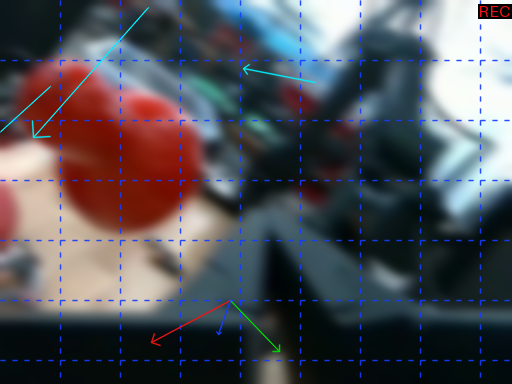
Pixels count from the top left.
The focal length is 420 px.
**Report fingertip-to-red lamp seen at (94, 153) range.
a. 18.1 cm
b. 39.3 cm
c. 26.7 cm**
a

